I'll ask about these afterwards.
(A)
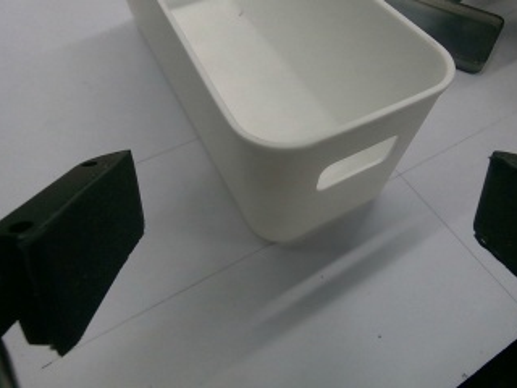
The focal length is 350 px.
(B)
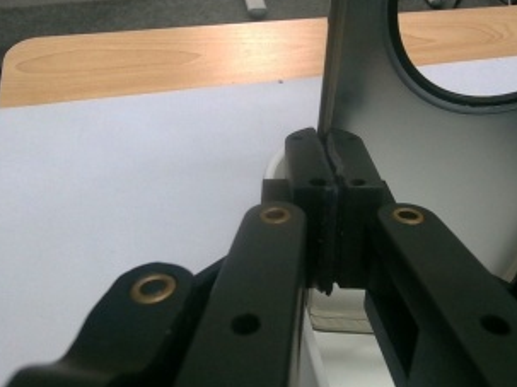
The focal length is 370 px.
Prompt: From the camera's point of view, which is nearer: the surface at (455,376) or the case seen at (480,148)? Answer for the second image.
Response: The surface at (455,376).

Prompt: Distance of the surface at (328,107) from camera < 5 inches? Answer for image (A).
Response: Nope.

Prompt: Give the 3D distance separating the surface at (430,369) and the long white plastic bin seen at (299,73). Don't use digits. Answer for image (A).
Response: Eight inches.

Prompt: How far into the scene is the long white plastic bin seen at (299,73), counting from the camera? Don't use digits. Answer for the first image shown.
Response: Ten inches.

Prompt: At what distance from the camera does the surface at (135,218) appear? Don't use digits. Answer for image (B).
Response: Eight inches.

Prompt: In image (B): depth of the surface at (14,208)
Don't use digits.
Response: Eight inches.

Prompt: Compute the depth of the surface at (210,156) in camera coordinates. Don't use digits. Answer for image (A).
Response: Nine inches.

